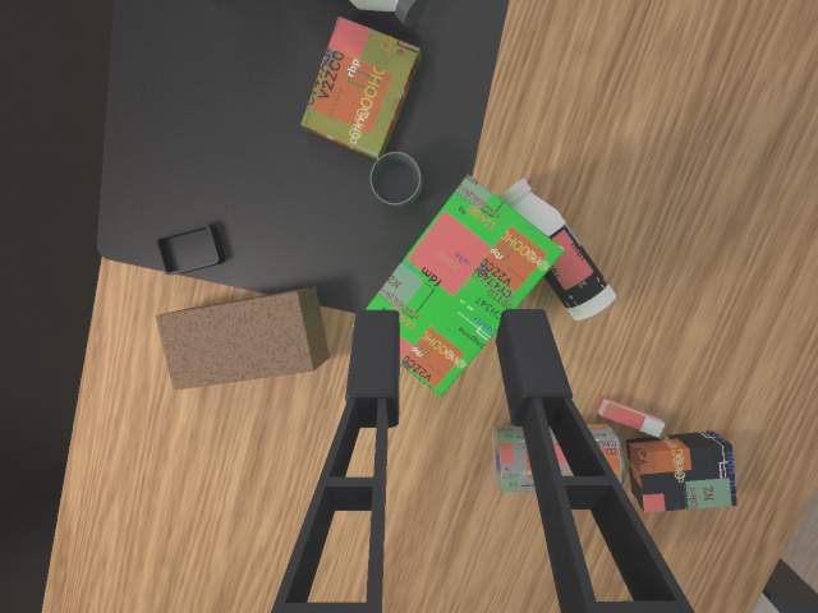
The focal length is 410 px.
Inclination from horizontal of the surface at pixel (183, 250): 0°
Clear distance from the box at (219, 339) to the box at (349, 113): 15.7 cm
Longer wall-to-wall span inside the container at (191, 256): 6.5 cm
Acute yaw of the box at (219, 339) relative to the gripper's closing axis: 10°
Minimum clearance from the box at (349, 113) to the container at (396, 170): 1.1 cm
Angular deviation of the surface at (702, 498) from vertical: 90°
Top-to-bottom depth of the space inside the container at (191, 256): 1.2 cm
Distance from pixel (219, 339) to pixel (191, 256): 11.8 cm
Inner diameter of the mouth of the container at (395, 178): 4.7 cm
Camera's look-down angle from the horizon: 79°
